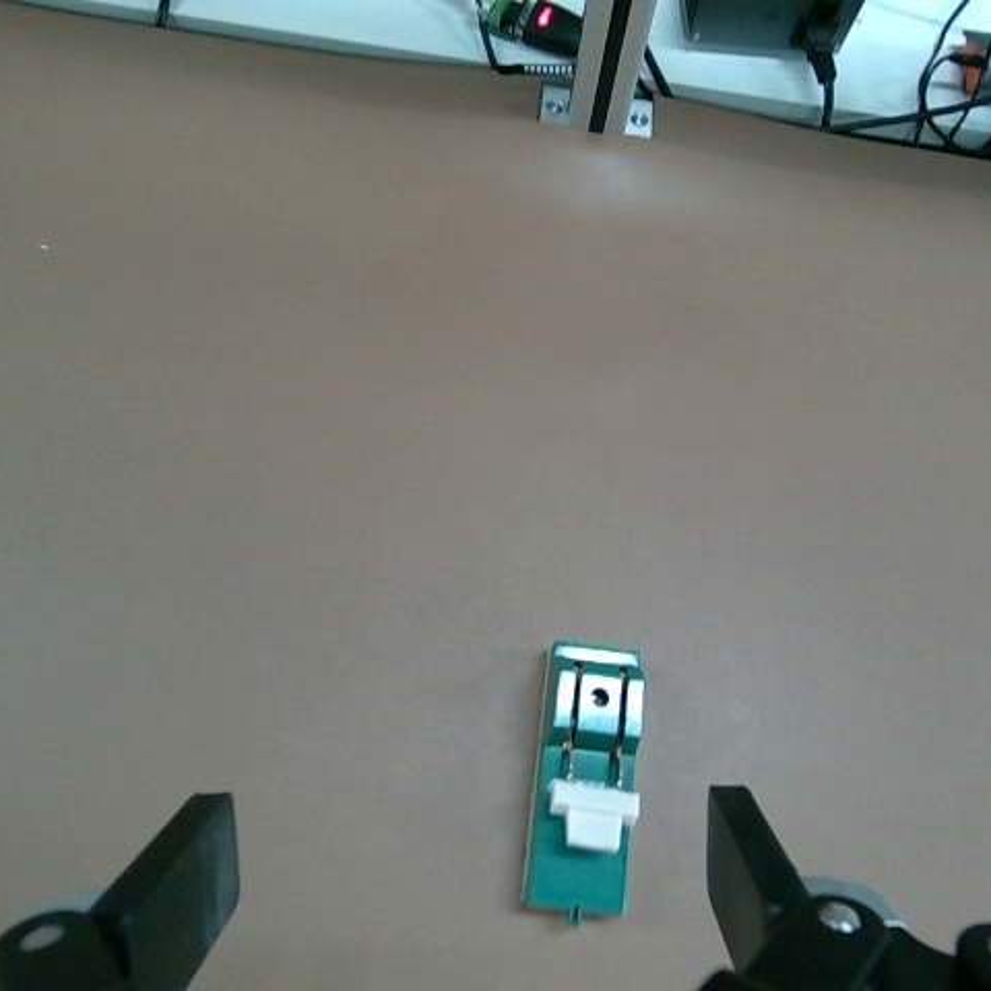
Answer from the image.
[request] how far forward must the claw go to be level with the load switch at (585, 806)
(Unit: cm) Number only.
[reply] 16.4
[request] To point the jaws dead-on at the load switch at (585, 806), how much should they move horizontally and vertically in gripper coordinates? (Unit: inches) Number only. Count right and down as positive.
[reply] [+1.4, +3.1]
